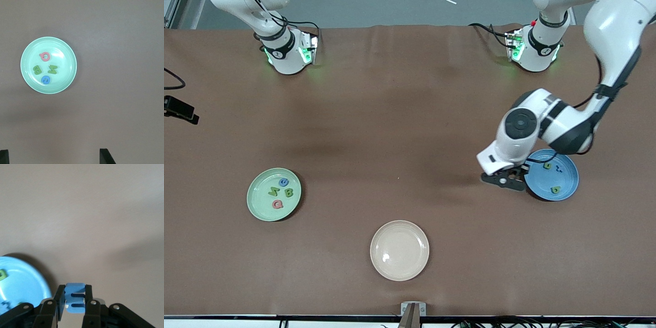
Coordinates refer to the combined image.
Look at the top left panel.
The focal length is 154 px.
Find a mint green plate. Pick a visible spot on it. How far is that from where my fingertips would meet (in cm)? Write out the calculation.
Where the fingertips would meet: pixel (54, 151), depth ≈ 16.4 cm
Mint green plate: pixel (66, 60), depth ≈ 55.3 cm
Forward = object depth - fingertip depth = 55.3 - 16.4 = 38.9 cm
Right of the fingertips ≈ 1.7 cm
Down from the fingertips ≈ -18.8 cm
Distance = √(forward² + right² + down²) = √(38.9² + 1.7² + (-18.8)²) = 43.2 cm
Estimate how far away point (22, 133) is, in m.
0.625
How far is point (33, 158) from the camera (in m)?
0.649
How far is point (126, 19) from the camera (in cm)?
52.4
